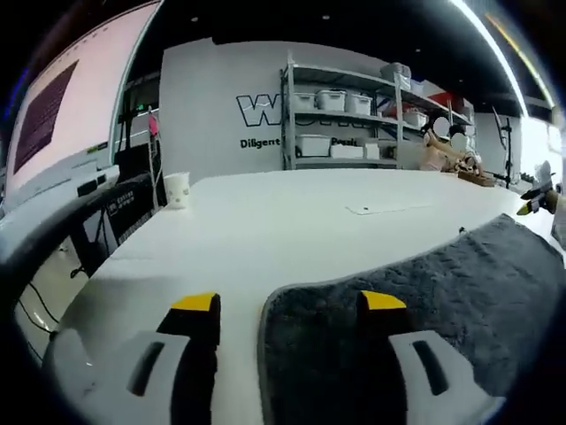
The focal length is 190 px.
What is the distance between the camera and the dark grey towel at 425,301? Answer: Around 4.8 inches.
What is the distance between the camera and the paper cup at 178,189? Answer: Around 15.7 inches.
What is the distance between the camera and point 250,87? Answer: Around 82.8 inches.
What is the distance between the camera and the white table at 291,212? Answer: Around 14.1 inches.
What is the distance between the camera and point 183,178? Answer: Around 15.8 inches.
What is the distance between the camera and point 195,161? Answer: Around 88.3 inches.
